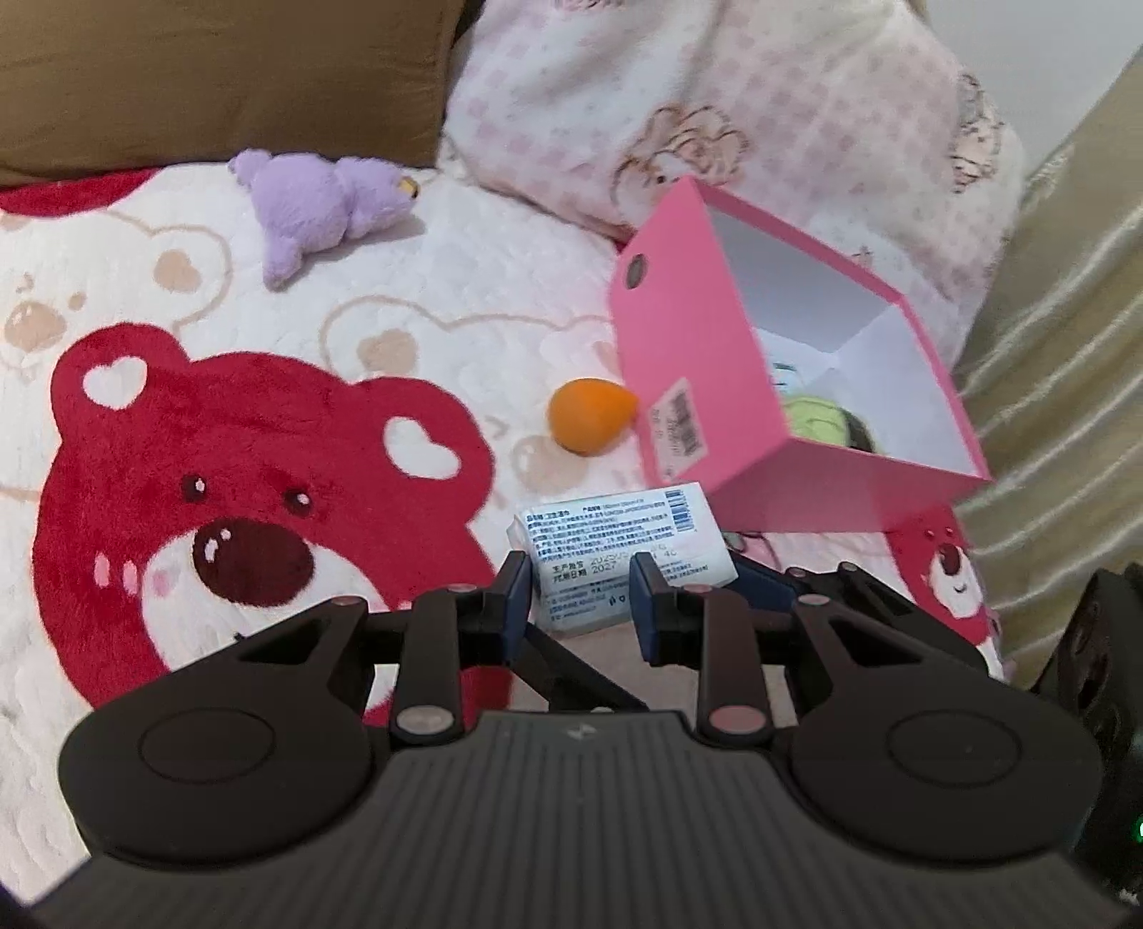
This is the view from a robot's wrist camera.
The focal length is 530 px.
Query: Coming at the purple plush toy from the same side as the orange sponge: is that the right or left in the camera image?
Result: right
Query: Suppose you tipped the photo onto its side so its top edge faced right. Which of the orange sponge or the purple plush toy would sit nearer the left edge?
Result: the orange sponge
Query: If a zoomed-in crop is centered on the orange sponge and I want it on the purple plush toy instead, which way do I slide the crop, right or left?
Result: left
